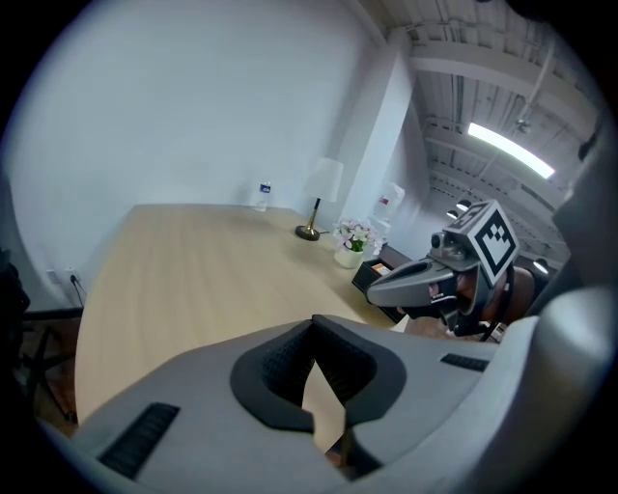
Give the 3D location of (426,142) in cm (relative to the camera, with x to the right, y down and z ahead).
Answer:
(251.6, -226.2, 223.9)

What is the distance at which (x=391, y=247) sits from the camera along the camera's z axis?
3.943 metres

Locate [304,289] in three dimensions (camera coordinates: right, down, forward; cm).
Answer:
(-1.4, 11.8, 38.5)

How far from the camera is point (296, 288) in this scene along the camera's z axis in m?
0.380

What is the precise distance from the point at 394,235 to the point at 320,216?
10.256ft

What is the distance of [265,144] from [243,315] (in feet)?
2.843

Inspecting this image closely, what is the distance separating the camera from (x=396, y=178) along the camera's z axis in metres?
2.171

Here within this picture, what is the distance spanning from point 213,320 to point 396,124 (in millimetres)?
1758

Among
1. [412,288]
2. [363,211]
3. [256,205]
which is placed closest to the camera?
[412,288]

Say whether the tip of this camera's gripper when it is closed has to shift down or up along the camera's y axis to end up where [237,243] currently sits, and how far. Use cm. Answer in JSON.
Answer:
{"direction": "up", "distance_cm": 6.3}

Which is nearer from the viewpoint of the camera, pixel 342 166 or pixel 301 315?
pixel 301 315

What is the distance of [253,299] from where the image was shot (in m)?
0.301

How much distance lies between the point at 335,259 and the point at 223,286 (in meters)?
0.423

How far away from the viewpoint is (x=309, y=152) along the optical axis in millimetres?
924

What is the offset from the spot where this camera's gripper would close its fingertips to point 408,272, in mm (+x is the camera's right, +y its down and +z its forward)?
(129, -17, 68)

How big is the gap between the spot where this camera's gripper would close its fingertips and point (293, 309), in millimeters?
231

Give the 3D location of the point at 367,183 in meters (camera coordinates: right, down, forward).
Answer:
(0.507, -0.556, 1.179)

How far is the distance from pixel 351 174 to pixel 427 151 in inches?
126.77

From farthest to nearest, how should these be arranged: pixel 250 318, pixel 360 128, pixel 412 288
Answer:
1. pixel 360 128
2. pixel 250 318
3. pixel 412 288

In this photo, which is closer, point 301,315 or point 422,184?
point 301,315

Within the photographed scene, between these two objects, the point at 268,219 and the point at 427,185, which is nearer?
the point at 268,219

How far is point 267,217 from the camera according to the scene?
2.551ft

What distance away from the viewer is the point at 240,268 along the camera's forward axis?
370 millimetres

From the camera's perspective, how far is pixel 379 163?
1.123 m

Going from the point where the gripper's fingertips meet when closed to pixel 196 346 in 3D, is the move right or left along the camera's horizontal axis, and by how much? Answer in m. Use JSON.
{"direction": "left", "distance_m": 0.189}

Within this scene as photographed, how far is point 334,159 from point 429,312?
1242 mm

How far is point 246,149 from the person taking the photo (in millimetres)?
672
